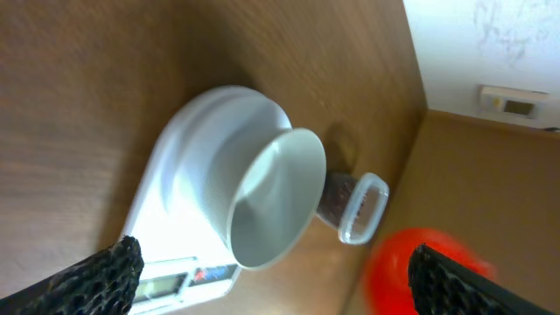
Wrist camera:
Move the end effector until it points at the scale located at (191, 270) — how far in each direction, sideways and vertical? Answer: 8.4 cm left, then 14.1 cm down
How far from the camera would you say the scale is? Answer: 26.7 cm
